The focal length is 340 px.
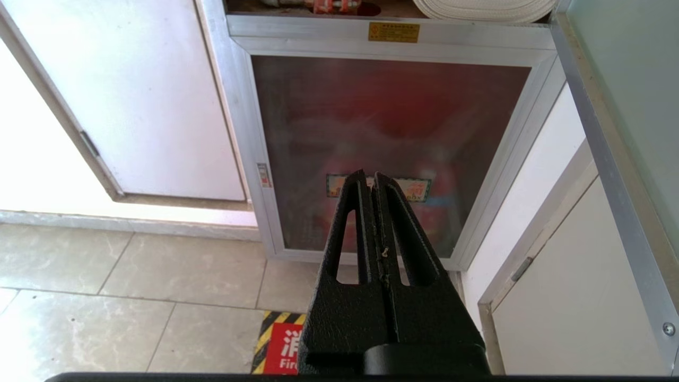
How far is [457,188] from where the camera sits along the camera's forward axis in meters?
0.917

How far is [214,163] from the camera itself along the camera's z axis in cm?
121.7

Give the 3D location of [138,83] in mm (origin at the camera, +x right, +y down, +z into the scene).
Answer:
(-591, -313, 1006)

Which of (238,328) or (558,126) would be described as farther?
(238,328)

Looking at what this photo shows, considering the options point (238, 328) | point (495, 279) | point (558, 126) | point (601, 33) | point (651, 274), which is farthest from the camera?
point (238, 328)

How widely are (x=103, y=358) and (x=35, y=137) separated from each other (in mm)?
771

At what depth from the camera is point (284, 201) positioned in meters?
1.010

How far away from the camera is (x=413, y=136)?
0.808m

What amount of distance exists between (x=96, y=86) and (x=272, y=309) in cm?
91.9

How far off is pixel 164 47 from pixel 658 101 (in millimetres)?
1025

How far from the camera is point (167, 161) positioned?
4.017ft

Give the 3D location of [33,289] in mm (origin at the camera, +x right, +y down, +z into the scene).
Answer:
(-1161, 377, 1297)

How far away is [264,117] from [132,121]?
58.7 cm

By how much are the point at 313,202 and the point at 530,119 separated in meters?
0.587

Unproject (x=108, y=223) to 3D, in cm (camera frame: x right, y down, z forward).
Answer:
(-98.2, 14.2, 145.4)

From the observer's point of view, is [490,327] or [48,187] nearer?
[490,327]

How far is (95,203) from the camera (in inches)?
54.50

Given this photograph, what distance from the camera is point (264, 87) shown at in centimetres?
74.2

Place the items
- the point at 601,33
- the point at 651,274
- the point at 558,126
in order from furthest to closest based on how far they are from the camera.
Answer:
the point at 558,126, the point at 601,33, the point at 651,274

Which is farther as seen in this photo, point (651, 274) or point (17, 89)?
point (17, 89)

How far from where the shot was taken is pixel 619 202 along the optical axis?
319 mm

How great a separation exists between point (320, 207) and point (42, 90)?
0.905 meters

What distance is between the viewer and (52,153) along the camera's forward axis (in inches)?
47.12
